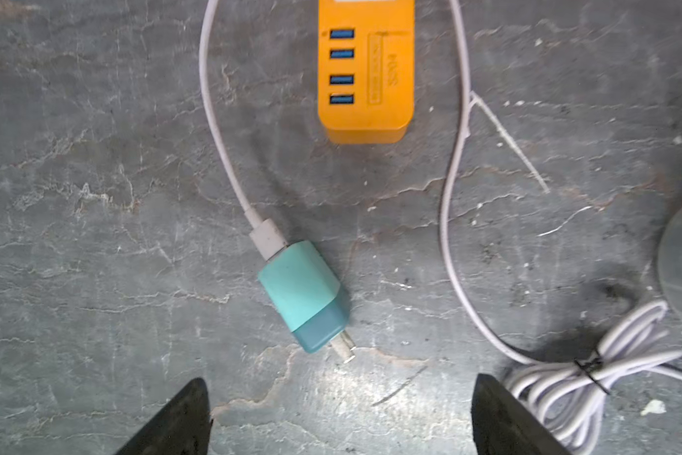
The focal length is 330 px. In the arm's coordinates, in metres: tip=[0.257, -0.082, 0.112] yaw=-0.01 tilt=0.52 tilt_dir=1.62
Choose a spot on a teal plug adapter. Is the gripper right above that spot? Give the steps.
Teal plug adapter: at (303, 299)
Going straight down, the gripper lands at: (345, 332)
Offset right in the image ≈ -0.020 m
Offset up in the image ≈ 0.015 m
Image right, in the arm's axes = (cos(yaw), sin(yaw)) = (cos(-0.01), sin(-0.01)) = (1.000, -0.010)
Image up, in the arm's axes = (-sin(yaw), cos(yaw)) = (0.010, 1.000)
Move = offset right * image right + offset up * image up = -0.020 * (1.000, -0.010) + 0.015 * (0.010, 1.000) = (-0.020, 0.015) m
Target = tip + move = (0.257, -0.082) + (-0.020, 0.015) = (0.237, -0.067) m
Distance to move = sqrt((-0.020)^2 + 0.015^2) = 0.025 m
Lined up (within 0.02 m)? 0.025 >= 0.02, so no
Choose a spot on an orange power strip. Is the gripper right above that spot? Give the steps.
Orange power strip: at (366, 33)
Going straight down, the gripper lands at: (345, 332)
Offset right in the image ≈ 0.012 m
Offset up in the image ≈ 0.140 m
Image right, in the arm's axes = (cos(yaw), sin(yaw)) = (cos(-0.01), sin(-0.01)) = (1.000, -0.010)
Image up, in the arm's axes = (-sin(yaw), cos(yaw)) = (0.010, 1.000)
Move = offset right * image right + offset up * image up = 0.012 * (1.000, -0.010) + 0.140 * (0.010, 1.000) = (0.013, 0.140) m
Target = tip + move = (0.257, -0.082) + (0.013, 0.140) = (0.270, 0.058) m
Distance to move = sqrt(0.013^2 + 0.140^2) = 0.141 m
Lined up (within 0.02 m)? 0.141 >= 0.02, so no
